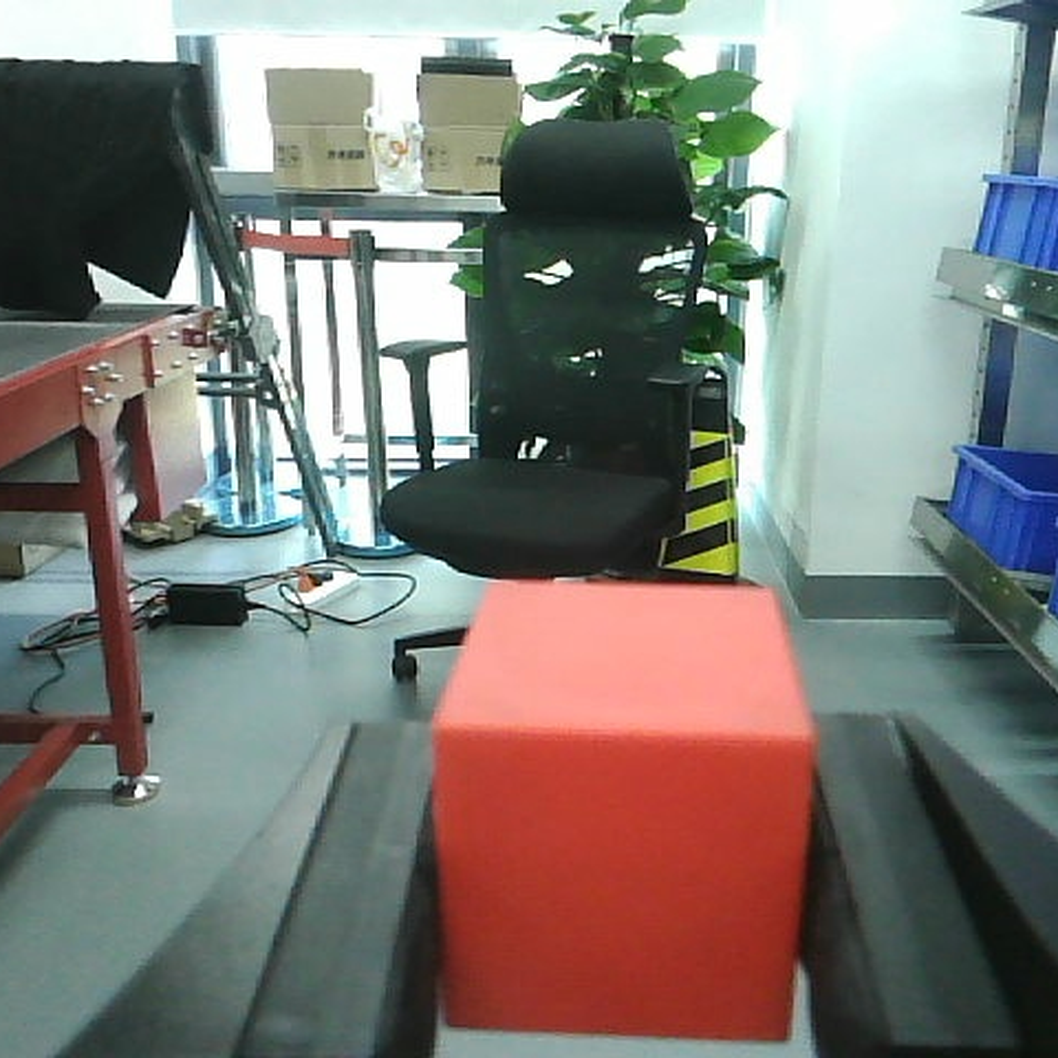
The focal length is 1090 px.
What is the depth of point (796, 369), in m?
2.68
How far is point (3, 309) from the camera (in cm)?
202.1
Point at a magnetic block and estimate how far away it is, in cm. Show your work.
Position in the image: (624, 805)
Edge pixels: (432, 803), (809, 815)
Size in the image = √((809 − 432)² + (815 − 803)²) = 377 px
True size ≈ 3.0 cm
Distance = focal length × true size ÷ size in the image = 1090 × 3.0 ÷ 377 = 8.7 cm
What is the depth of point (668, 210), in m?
2.20
